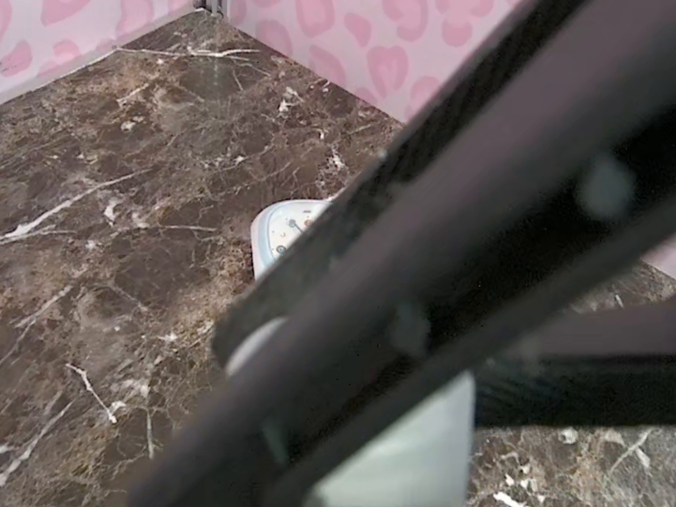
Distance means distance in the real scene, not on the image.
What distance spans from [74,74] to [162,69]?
8.6 cm

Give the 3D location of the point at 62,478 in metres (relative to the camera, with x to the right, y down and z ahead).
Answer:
(-0.167, 0.127, 0.382)

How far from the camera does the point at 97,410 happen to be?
41.2 cm

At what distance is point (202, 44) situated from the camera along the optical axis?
707mm

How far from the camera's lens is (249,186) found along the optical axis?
57.1 centimetres

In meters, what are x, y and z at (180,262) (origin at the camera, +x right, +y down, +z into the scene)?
(-0.126, 0.007, 0.503)

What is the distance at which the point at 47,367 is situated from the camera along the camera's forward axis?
16.75 inches

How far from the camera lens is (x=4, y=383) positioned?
16.29 inches

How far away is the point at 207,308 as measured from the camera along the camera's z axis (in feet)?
1.572

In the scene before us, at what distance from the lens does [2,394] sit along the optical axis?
40.9 centimetres

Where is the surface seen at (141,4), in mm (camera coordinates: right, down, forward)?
(-224, -265, 718)

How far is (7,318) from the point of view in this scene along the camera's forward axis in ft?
1.462

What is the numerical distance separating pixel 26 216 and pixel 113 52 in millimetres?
236

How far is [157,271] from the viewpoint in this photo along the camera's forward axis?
0.494m
